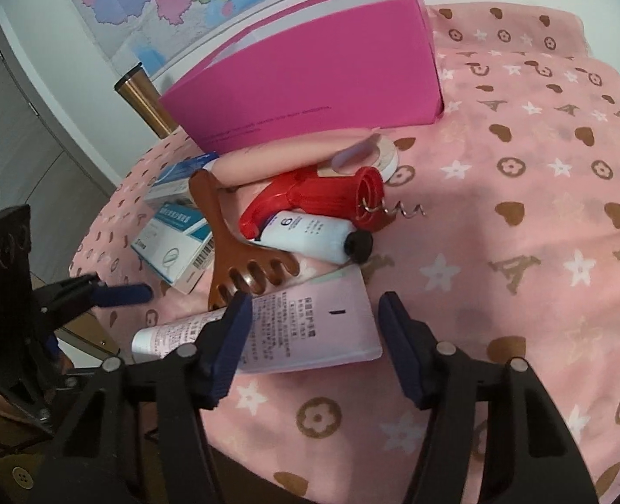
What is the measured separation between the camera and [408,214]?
0.481 feet

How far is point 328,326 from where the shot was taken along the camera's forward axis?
117 millimetres

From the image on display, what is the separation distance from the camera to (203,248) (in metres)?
0.19

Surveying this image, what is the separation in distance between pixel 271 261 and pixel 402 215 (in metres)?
0.08

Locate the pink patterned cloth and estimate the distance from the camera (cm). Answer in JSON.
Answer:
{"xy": [542, 218], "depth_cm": 10.3}

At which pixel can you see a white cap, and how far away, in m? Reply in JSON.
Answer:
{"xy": [145, 345], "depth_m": 0.135}

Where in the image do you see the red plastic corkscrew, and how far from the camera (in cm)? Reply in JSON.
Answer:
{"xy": [324, 196], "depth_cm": 15.1}

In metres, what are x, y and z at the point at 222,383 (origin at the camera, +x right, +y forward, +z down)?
(-0.028, 0.076, 0.043)

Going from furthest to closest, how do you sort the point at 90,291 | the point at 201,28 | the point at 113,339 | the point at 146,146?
1. the point at 146,146
2. the point at 201,28
3. the point at 113,339
4. the point at 90,291

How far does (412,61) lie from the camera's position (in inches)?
5.41

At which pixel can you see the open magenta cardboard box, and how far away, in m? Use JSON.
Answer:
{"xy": [311, 83], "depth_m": 0.181}

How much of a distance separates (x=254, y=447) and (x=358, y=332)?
0.08 m

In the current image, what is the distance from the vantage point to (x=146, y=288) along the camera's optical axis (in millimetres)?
185

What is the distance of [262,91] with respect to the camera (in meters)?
0.20

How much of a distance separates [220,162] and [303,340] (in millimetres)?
176

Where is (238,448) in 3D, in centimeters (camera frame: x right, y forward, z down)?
(-3.7, 11.0, 10.4)

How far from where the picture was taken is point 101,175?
112.1 cm

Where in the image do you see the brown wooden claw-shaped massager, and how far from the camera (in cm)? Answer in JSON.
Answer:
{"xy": [233, 257], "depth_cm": 16.3}

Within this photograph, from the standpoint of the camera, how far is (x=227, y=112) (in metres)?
0.24

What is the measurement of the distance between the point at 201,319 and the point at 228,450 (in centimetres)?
7.7

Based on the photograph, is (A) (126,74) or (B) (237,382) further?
(A) (126,74)

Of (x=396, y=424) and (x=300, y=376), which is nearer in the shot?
(x=396, y=424)
